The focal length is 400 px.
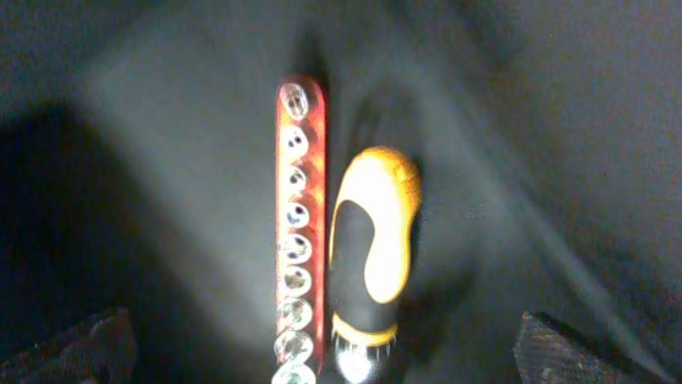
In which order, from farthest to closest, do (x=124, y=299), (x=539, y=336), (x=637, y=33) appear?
(x=124, y=299), (x=637, y=33), (x=539, y=336)

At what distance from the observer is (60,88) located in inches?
5.81

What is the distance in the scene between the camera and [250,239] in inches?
6.24

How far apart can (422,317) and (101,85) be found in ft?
0.506

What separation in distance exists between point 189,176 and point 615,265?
16.1cm

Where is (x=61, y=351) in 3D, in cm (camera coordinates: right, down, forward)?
(-5.0, 2.8, 6.9)

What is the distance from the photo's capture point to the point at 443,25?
0.129m

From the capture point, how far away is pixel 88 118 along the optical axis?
152 millimetres

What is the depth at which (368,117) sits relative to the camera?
0.140m

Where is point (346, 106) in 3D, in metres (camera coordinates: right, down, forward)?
(0.002, -0.030, 0.139)

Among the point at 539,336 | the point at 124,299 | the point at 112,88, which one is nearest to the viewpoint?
the point at 539,336

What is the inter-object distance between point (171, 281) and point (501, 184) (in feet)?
0.452

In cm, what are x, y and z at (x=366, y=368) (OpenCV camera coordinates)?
(0.8, 6.0, 13.6)

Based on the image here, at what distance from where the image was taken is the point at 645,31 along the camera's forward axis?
125mm

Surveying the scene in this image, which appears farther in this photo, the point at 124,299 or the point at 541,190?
the point at 124,299

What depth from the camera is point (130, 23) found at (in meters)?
0.136

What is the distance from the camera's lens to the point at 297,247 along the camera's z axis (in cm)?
14.0

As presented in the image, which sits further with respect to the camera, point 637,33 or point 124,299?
point 124,299

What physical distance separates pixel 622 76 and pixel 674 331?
9.5 cm

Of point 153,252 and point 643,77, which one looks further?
point 153,252

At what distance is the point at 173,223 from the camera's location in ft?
0.527

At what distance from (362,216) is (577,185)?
0.076 m

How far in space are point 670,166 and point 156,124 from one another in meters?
0.183
